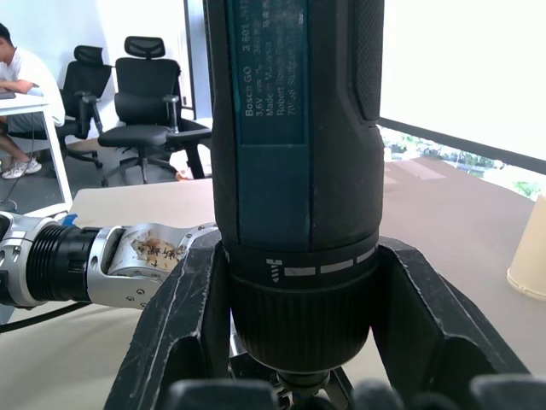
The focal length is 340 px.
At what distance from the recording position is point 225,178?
0.07 m

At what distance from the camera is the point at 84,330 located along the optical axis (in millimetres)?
305

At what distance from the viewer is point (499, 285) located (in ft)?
1.27

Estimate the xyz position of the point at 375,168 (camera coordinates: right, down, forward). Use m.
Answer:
(0.022, -0.007, 0.070)

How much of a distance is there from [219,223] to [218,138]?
19mm

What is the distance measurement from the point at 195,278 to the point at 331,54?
50mm

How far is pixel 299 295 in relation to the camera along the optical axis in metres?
0.07

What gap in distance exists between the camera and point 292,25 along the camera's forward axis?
2.37 inches

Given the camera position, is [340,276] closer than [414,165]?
Yes

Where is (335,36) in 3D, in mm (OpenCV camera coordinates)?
(11, -30, 61)

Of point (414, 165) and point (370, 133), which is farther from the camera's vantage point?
point (414, 165)

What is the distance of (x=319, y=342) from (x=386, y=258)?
0.03 meters

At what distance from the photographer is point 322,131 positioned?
2.51 inches

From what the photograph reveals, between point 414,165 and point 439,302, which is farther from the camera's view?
point 414,165

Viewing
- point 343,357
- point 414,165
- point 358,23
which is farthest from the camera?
point 414,165

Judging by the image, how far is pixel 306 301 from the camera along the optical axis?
0.07 meters

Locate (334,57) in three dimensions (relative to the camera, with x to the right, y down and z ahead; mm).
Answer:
(11, -27, 61)

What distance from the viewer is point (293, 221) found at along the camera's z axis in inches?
2.65

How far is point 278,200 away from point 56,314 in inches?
12.68

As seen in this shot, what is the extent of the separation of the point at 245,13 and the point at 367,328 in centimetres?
7.6

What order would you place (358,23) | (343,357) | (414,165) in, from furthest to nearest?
(414,165) → (343,357) → (358,23)

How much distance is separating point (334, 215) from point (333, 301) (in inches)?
0.79

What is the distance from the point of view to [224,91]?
0.215 ft
